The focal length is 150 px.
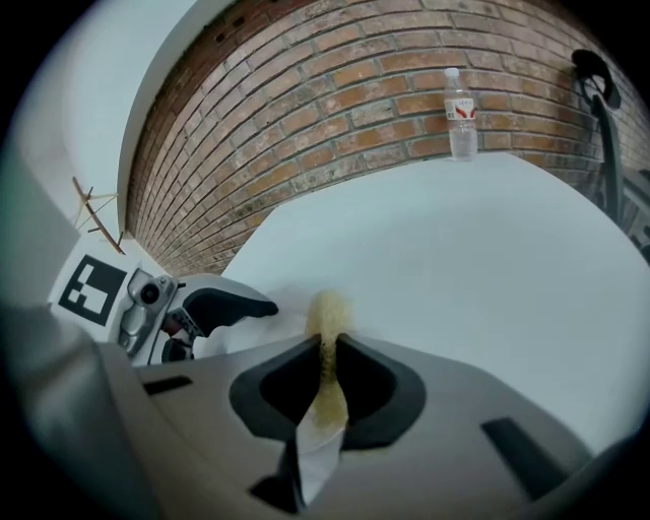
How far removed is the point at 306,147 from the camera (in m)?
0.39

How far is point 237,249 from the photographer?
779 millimetres

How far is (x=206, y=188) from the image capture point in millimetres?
528

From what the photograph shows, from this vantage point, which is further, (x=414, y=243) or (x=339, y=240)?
(x=339, y=240)

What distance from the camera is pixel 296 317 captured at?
0.16 m

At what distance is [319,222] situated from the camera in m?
0.31

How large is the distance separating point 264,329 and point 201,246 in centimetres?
103.4

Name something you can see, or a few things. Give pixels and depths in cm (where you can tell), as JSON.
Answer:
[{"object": "brick wall", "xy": [335, 112]}, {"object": "white table", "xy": [458, 254], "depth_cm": 13.4}, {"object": "water bottle", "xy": [462, 114]}]

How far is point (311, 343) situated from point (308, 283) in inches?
4.11

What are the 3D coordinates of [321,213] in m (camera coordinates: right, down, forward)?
(-0.019, -0.102, 0.333)

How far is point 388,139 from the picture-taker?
336 mm

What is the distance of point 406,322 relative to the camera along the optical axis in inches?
4.52

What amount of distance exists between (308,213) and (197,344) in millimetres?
350

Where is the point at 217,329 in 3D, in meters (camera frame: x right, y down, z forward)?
(-0.171, 0.107, 0.191)

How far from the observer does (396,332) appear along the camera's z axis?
113 millimetres

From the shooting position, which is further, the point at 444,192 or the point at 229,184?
the point at 229,184

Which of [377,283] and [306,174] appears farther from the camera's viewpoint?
[306,174]

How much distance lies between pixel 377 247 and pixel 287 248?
0.17 m
